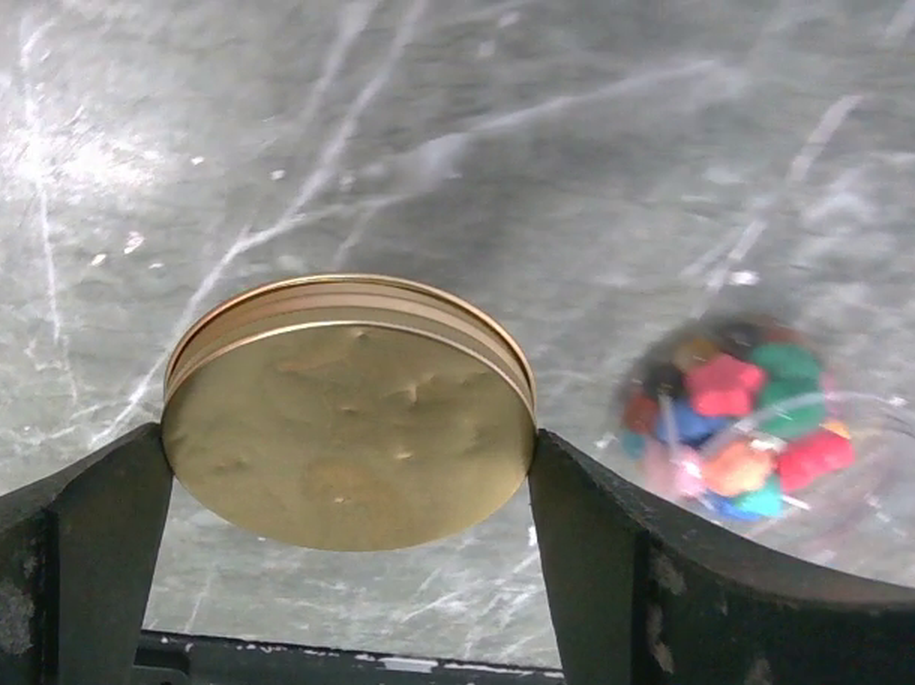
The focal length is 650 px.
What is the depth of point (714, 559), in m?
0.077
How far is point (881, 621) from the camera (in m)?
0.046
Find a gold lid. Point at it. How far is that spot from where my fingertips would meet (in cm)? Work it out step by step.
Where the fingertips would meet: at (352, 439), depth: about 14.9 cm
Gold lid: at (347, 423), depth: about 13.6 cm
Forward = object depth - fingertip depth = 13.6 - 14.9 = -1.3 cm
Right of the fingertips: about -0.1 cm
Down from the fingertips: about -0.5 cm
Total distance = sqrt(forward^2 + right^2 + down^2) = sqrt((-1.3)^2 + (-0.1)^2 + (-0.5)^2) = 1.4 cm
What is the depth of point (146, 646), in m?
0.325
